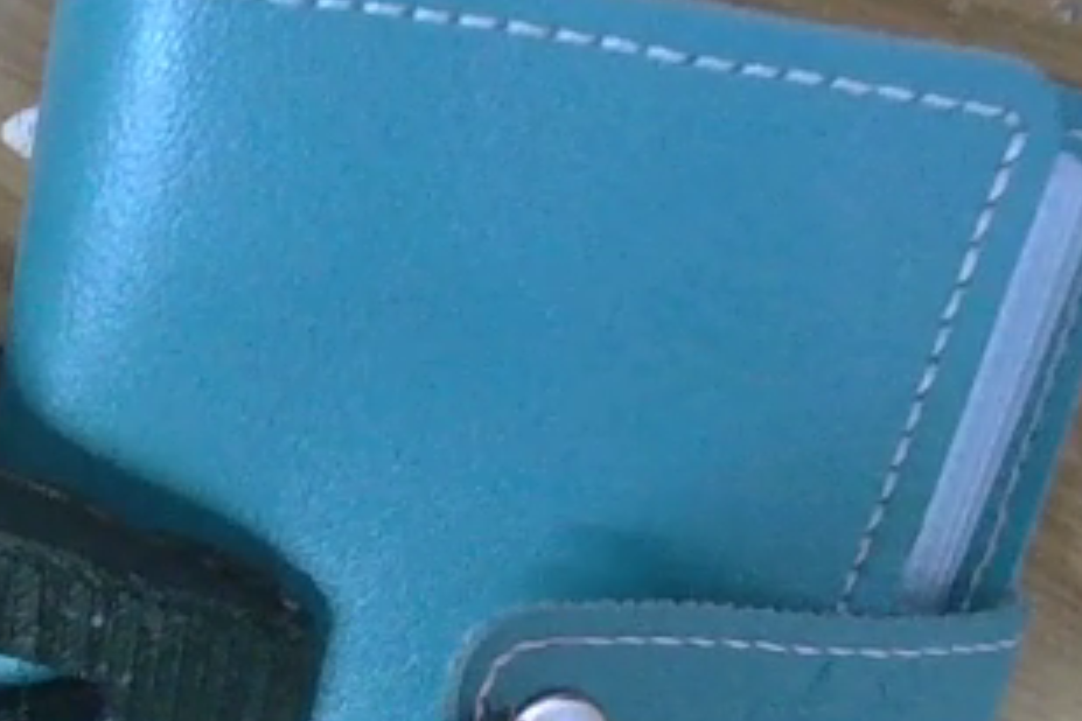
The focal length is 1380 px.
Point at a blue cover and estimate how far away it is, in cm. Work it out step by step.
Location: (481, 288)
Edge pixels: (122, 509), (1004, 669)
Size in pixels = sqrt((1004 - 122)^2 + (669 - 509)^2) = 896 px
True size ≈ 6.5 cm
Distance = focal length * true size / size in pixels = 1380 * 6.5 / 896 = 10.0 cm
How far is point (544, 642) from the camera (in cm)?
9.1
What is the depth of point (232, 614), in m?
0.099
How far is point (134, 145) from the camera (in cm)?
8.8
